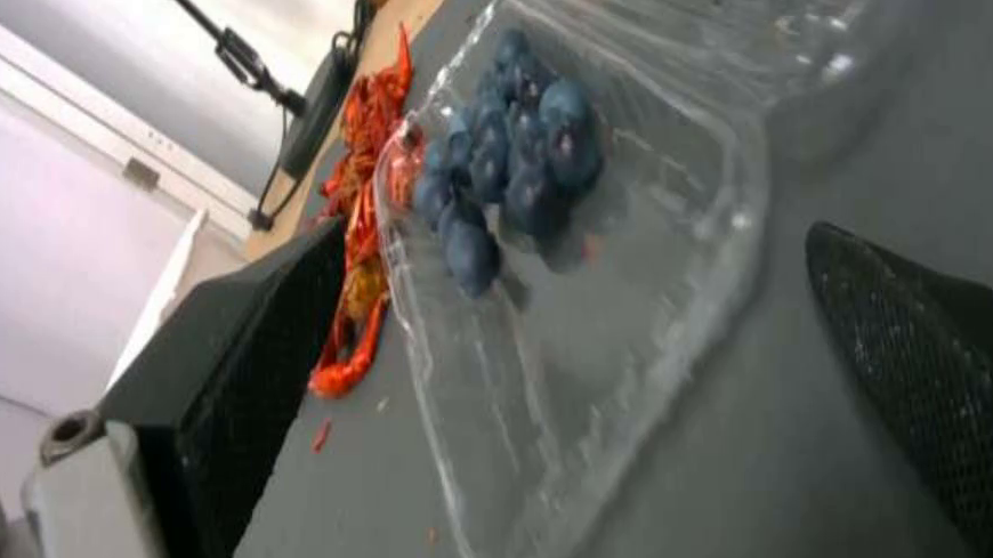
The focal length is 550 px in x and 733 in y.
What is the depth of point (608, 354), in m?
0.170
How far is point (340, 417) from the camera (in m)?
0.307
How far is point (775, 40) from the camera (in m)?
0.165
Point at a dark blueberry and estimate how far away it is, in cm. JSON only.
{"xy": [470, 245], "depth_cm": 22.4}
